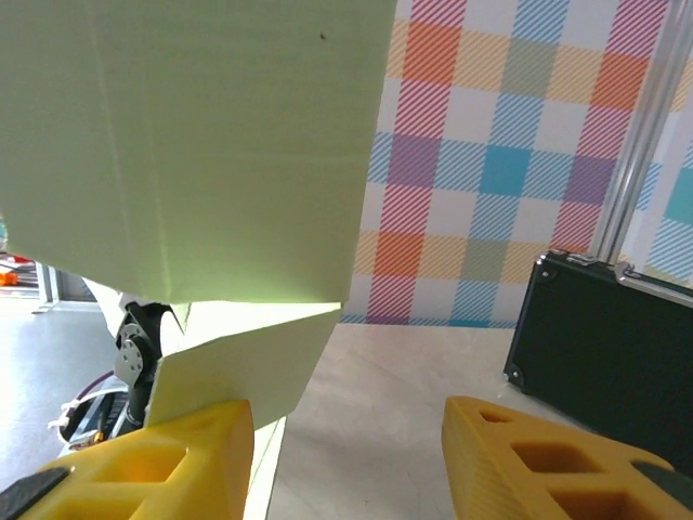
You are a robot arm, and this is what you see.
Which way is the box at <218, 163> from the gripper, left or right? Answer in a sentence. Answer: To line up with the box at <218, 163>, the gripper must shift left.
What vertical offset, in the gripper frame, lies between the box at <218, 163> and the gripper's approach axis, in cm? Answer in a sentence. Answer: Seen from the wrist camera, the box at <218, 163> sits off the gripper axis vertically, at 5.5 centimeters up.
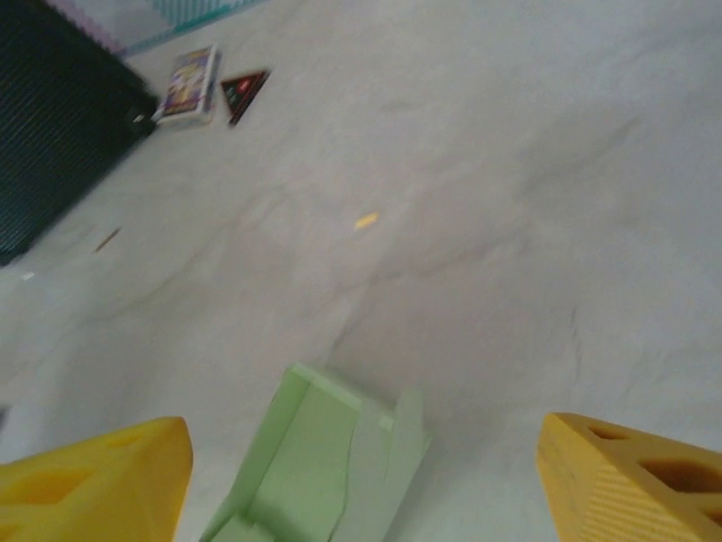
Which way is the box at <320, 463> from the gripper, left or right? Answer in a sentence. Answer: To line up with the box at <320, 463>, the gripper must shift left.
What vertical offset, in the gripper frame, lies between the box at <320, 463> and the gripper's approach axis, in cm? Answer in a sentence. Answer: Seen from the wrist camera, the box at <320, 463> sits off the gripper axis vertically, at 19.7 centimeters down.
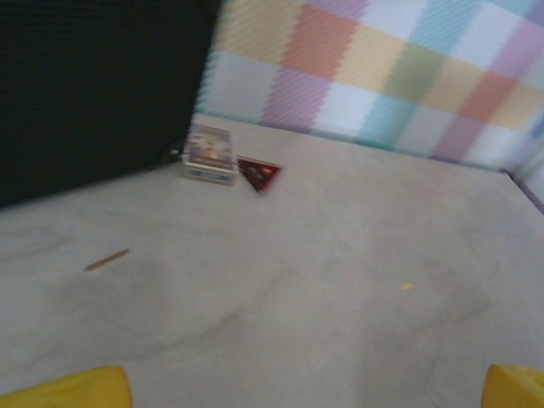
Which way is the briefcase at <76, 82> from the gripper, left or right? Answer in a sentence. Answer: To line up with the briefcase at <76, 82>, the gripper must shift left.
What vertical offset, in the gripper frame, lies between the briefcase at <76, 82> and the gripper's approach axis, in cm? Answer in a sentence. Answer: Seen from the wrist camera, the briefcase at <76, 82> sits off the gripper axis vertically, at 3.9 centimeters up.
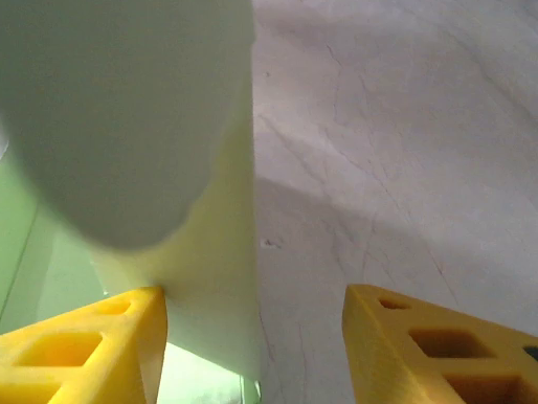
Which way is the card at <201, 247> from the gripper, left or right? Answer in a sentence. Answer: To line up with the card at <201, 247>, the gripper must shift left.
What vertical offset, in the gripper frame, lies between the card at <201, 247> and the gripper's approach axis, in cm? Answer in a sentence. Answer: Seen from the wrist camera, the card at <201, 247> sits off the gripper axis vertically, at 0.8 centimeters up.
